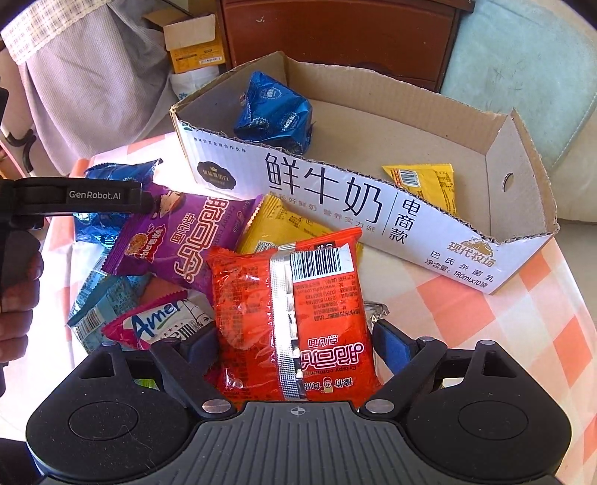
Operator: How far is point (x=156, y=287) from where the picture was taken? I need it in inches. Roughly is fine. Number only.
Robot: 8
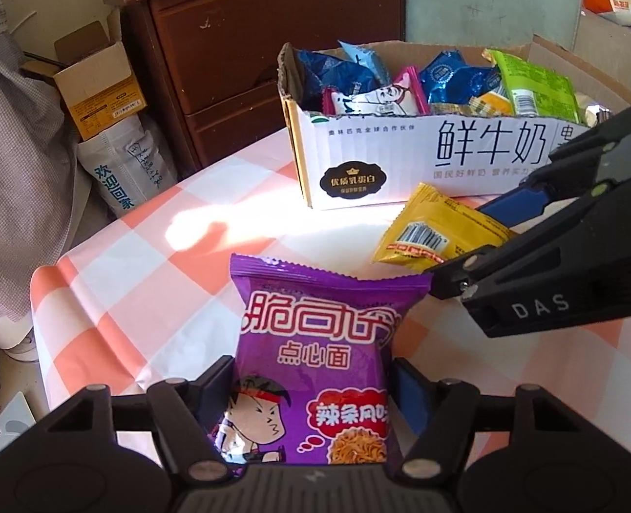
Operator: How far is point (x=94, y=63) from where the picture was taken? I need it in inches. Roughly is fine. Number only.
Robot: 17
